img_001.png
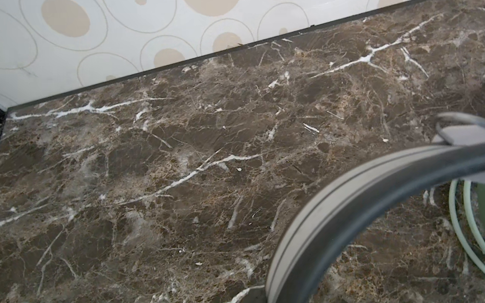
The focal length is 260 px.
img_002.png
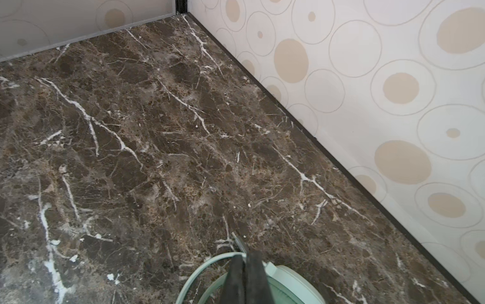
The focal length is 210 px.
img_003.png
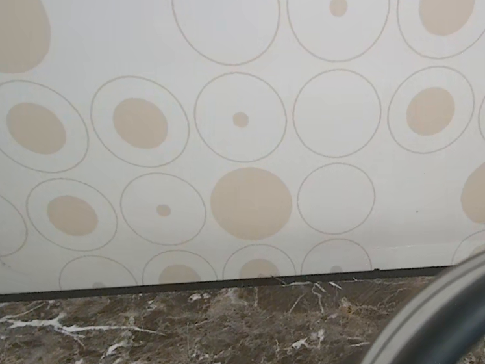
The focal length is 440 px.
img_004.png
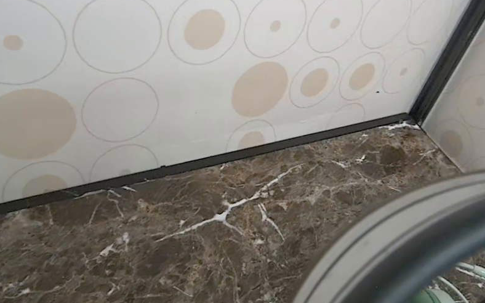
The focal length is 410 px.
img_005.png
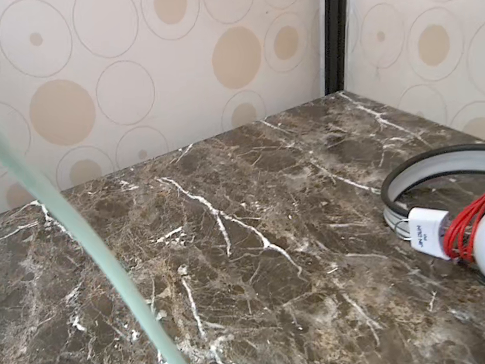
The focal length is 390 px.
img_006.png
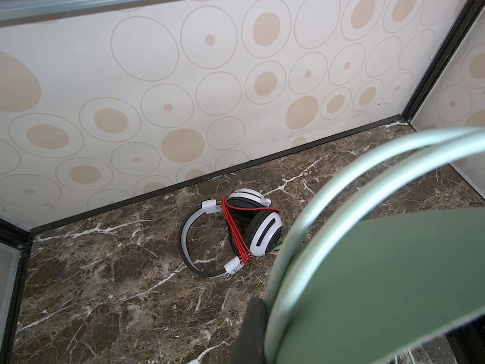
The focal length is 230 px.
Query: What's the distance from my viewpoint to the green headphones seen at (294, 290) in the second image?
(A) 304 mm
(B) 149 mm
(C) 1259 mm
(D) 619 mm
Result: A
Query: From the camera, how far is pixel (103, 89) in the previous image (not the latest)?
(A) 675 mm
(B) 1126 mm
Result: A
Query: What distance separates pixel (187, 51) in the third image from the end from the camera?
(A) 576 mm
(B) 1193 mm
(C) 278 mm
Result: A
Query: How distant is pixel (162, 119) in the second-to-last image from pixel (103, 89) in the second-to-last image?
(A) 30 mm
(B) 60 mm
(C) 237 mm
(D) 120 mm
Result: D
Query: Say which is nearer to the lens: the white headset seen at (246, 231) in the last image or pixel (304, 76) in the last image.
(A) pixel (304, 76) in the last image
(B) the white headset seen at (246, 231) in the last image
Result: B
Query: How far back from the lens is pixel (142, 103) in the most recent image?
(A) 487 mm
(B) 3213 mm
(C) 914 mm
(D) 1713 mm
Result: A
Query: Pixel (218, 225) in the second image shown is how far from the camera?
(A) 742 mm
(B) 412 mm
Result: B
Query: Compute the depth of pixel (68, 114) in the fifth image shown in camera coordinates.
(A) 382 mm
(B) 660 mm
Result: B
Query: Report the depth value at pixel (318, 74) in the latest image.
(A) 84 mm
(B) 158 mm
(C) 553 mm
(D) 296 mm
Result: C
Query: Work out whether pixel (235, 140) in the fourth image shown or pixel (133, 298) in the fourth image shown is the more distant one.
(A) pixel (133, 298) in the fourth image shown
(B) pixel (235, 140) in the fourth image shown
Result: B
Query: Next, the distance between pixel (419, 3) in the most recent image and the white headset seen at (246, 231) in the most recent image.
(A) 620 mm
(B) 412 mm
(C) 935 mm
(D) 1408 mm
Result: A
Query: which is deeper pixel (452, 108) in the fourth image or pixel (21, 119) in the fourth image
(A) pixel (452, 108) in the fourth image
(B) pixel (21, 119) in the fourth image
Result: A
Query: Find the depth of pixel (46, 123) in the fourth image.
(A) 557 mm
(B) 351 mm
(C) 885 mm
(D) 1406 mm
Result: A
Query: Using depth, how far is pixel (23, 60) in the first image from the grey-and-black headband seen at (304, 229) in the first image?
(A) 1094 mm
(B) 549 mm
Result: B
